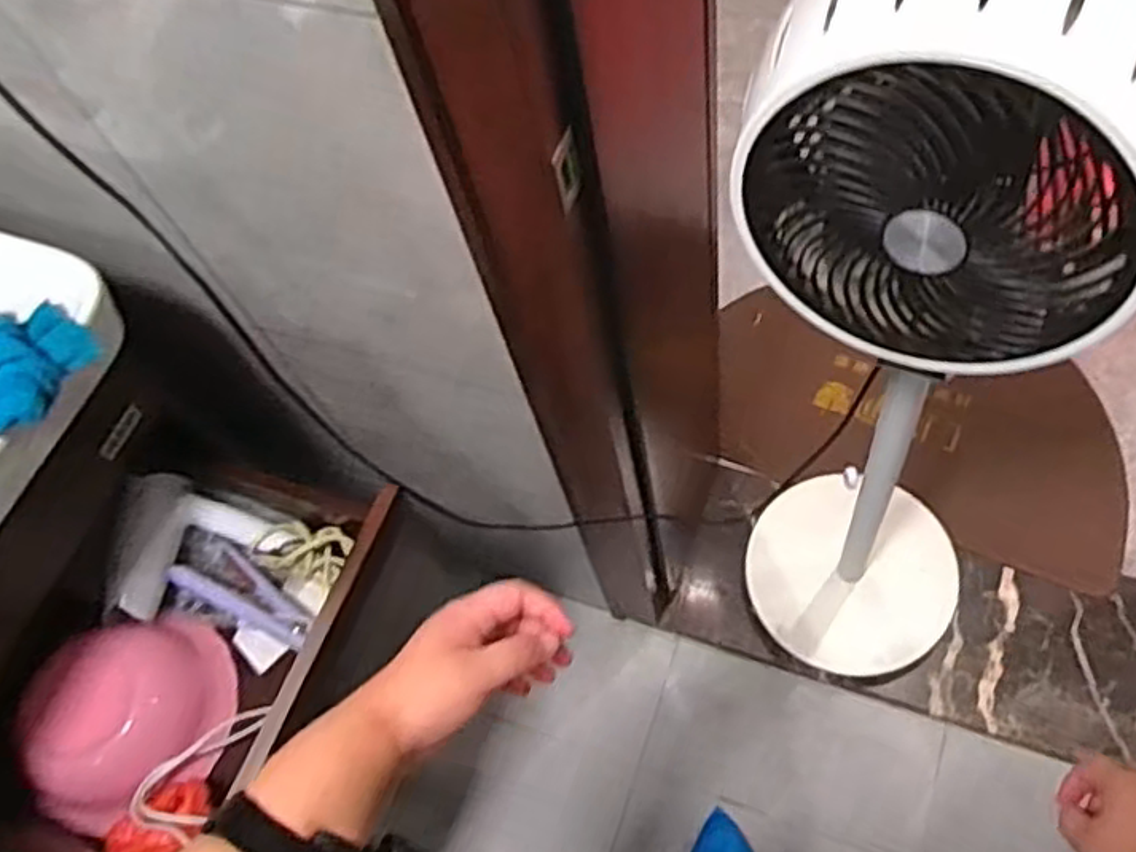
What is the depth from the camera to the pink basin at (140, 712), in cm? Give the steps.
Opposite edges: (35, 799), (217, 630)
Physical size across the view ≈ 24.0 cm
Apparent size = √((217 - 35)² + (799 - 630)²) = 248 px
Focal length ≈ 910 px
Distance from the camera = focal length × physical size / apparent size = 910 × 24.0 / 248 = 88.1 cm
